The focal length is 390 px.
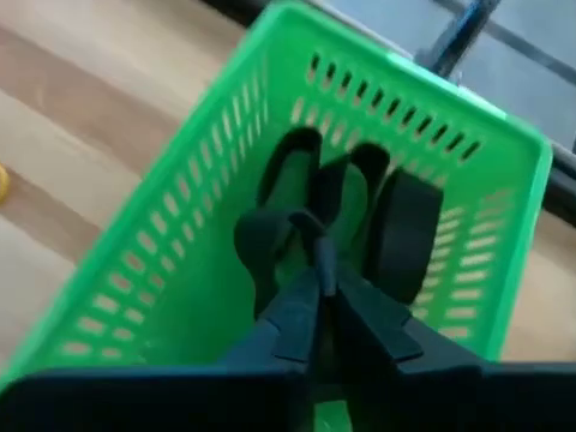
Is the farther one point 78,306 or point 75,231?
point 75,231

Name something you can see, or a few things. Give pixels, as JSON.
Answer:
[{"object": "thick dark rubber band", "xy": [275, 238]}]

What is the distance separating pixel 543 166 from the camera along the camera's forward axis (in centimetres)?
13.4

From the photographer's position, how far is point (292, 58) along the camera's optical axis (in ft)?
0.491

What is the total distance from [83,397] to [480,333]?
11.4cm

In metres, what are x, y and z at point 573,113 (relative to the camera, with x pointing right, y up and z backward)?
(1.063, 0.383, -1.429)

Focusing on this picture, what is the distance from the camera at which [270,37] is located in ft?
0.452

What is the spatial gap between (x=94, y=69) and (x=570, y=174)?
0.766 feet

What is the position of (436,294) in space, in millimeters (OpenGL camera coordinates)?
(57, -30, -150)

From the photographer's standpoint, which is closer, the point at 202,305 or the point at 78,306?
the point at 78,306

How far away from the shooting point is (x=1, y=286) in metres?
0.147

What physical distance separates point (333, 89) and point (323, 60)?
13 millimetres

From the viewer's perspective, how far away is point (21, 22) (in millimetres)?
185

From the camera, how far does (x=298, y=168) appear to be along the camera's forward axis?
170 millimetres

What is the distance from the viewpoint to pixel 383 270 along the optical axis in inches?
5.80

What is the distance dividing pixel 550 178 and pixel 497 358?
4.43 inches

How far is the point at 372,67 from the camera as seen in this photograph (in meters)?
0.143

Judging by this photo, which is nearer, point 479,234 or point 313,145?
point 479,234
